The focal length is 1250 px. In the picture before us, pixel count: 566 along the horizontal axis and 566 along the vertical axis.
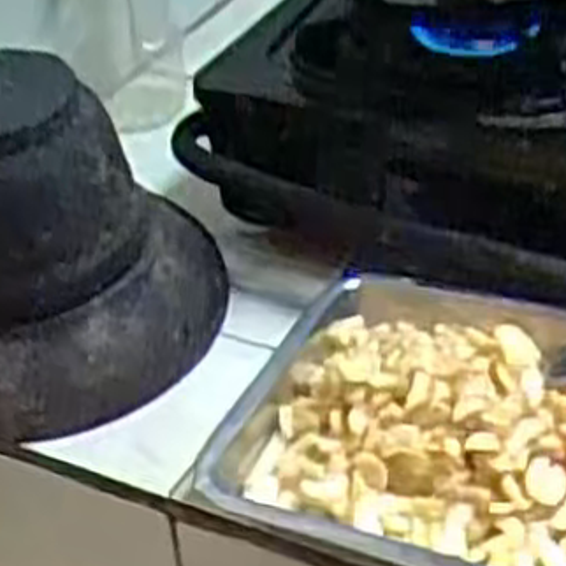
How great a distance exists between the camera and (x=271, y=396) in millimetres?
697

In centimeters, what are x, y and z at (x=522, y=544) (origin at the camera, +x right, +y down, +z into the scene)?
(11.8, 12.8, 61.1)

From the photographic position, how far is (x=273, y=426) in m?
0.679

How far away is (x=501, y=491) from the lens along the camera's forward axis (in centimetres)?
61.5

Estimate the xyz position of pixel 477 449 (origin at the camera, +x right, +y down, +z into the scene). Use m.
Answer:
(0.096, 0.082, 0.617)

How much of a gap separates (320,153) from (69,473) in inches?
10.16

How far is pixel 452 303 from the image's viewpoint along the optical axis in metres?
0.742

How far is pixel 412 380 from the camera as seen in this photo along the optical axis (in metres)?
0.645

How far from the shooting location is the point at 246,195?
2.698 ft

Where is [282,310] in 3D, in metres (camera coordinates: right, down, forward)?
(-0.001, 0.018, 0.814)

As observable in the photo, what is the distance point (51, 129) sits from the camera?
69.5cm

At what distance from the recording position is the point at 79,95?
2.335ft

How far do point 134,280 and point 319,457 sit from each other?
6.46 inches

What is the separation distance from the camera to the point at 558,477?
62.0 cm

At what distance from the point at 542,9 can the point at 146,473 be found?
35.1 cm
